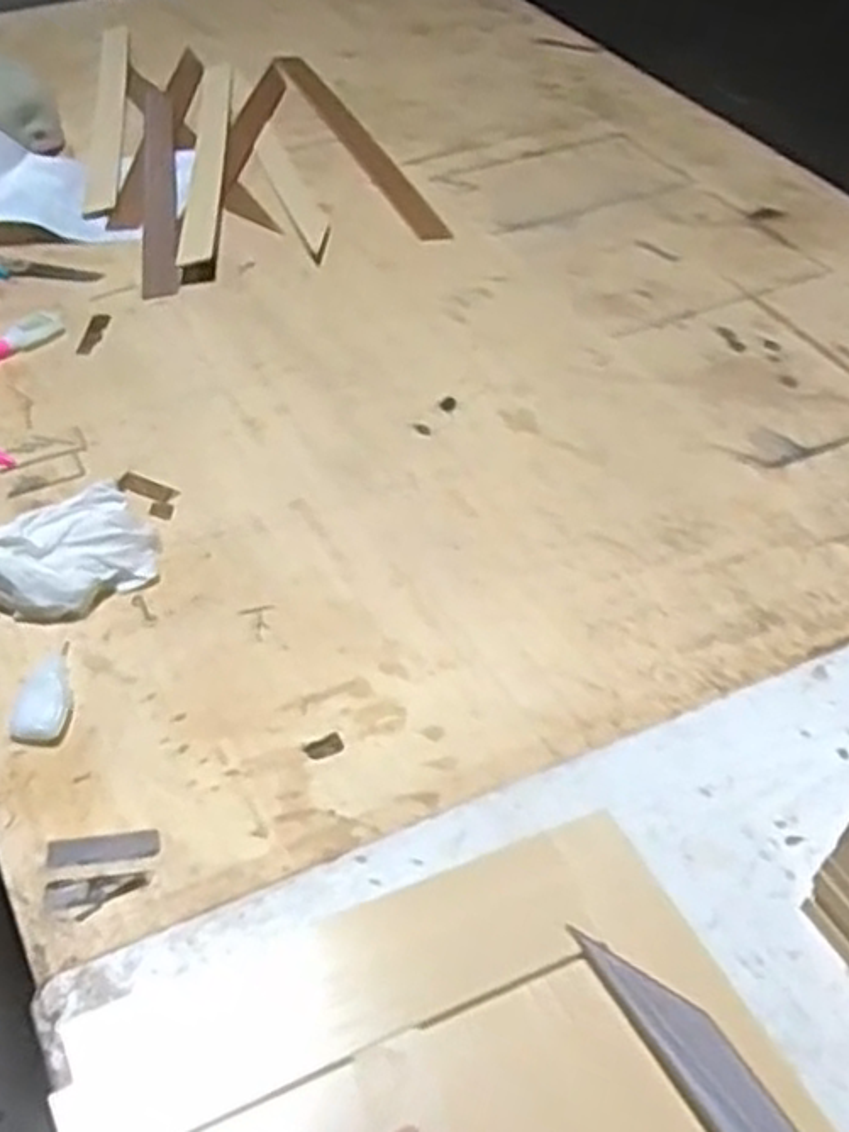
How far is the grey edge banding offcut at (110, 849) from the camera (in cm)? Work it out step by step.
Edge pixels: (46, 856), (161, 843)
Real span ≈ 8.1 cm
Span in the image = √((161 - 46)² + (856 - 843)²) = 116 px
Focal length ≈ 1100 px
Distance from the camera = focal length · real span / span in the image = 1100 · 8.1 / 116 = 76.8 cm
